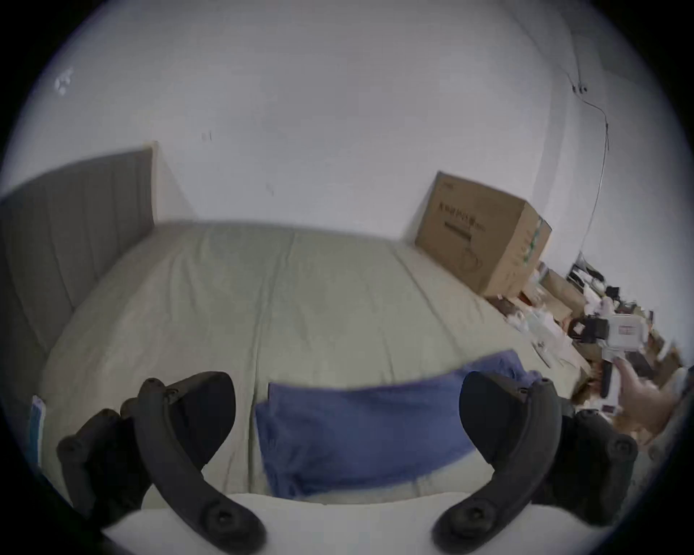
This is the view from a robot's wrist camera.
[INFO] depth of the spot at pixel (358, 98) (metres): 0.72
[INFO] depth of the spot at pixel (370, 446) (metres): 0.24
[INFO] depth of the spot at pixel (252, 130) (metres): 0.68
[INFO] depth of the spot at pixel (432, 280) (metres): 0.85
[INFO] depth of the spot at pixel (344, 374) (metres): 0.36
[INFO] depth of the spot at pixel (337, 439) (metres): 0.25
